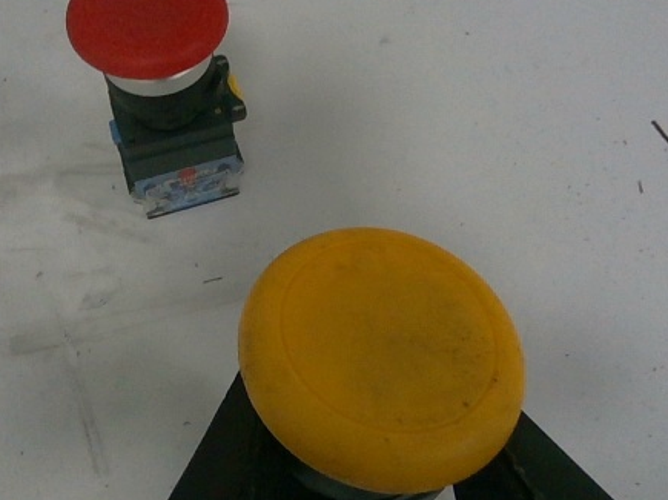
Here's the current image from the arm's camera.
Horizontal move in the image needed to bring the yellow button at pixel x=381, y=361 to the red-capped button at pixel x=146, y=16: left.
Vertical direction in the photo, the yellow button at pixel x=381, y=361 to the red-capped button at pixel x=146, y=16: up.
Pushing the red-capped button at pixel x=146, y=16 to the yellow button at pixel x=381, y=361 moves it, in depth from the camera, closer
